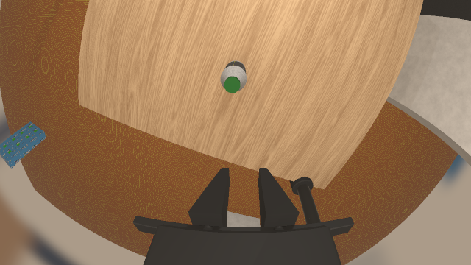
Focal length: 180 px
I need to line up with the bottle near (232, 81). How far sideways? Left: 2.2 cm.
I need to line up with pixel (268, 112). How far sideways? Right: 7.6 cm.
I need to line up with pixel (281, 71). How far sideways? Right: 10.6 cm.
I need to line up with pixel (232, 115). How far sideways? Left: 3.1 cm.
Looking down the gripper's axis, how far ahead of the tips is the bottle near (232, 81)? 22.3 cm.
